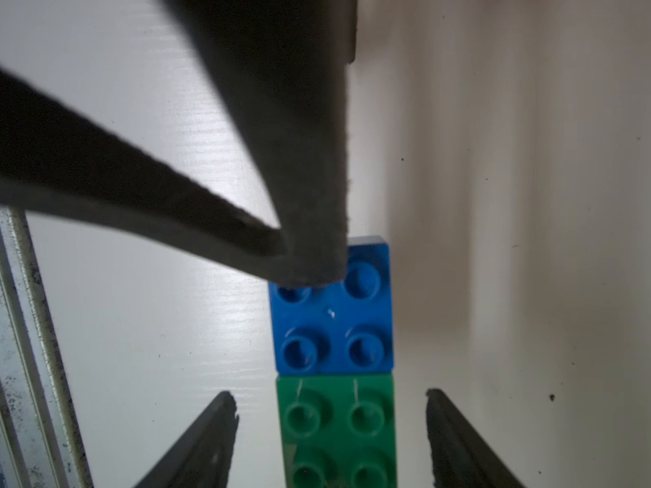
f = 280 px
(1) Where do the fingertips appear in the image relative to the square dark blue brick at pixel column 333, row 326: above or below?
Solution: below
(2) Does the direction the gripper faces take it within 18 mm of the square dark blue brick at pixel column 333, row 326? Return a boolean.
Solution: false
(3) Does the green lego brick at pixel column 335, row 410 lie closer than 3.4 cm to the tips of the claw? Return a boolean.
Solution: true
